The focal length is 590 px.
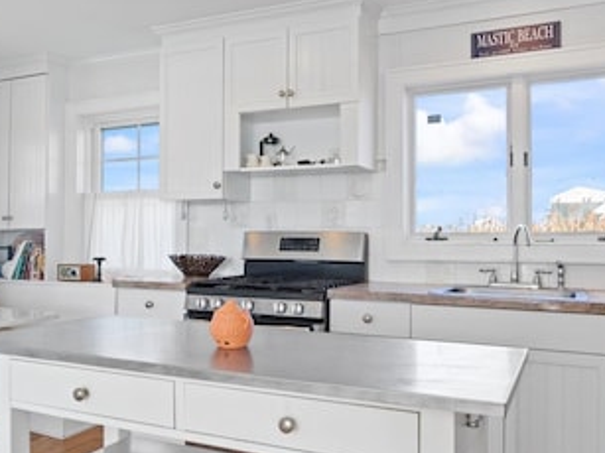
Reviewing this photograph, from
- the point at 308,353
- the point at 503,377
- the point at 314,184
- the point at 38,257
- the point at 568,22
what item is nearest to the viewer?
the point at 503,377

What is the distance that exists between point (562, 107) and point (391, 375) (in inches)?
92.1

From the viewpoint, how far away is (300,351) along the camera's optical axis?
143 cm

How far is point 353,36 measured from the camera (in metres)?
3.13

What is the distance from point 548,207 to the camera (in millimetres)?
3002

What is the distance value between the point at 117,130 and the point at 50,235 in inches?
34.5

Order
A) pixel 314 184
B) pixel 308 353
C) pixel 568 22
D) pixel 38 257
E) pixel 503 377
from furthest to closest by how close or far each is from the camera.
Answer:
pixel 38 257, pixel 314 184, pixel 568 22, pixel 308 353, pixel 503 377

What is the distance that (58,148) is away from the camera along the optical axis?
4.29 metres

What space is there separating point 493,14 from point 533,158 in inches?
30.0

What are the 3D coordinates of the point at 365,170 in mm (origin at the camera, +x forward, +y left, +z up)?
(3305, -352, 304)

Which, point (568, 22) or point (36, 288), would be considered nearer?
point (568, 22)

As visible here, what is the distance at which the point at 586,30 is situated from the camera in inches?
115

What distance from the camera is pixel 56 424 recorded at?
136 inches

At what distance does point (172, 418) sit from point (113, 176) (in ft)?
10.9

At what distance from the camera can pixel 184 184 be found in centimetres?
358

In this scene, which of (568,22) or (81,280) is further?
(81,280)

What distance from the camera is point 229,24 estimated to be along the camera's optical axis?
3.45m

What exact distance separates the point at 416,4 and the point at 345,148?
85cm

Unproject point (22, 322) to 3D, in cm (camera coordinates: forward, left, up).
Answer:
(311, 147, -51)

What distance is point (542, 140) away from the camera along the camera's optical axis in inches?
119

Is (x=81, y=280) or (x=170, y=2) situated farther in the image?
(x=81, y=280)

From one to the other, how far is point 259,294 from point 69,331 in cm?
131

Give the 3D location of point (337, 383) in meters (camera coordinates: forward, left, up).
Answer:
(1.10, -0.07, -0.30)
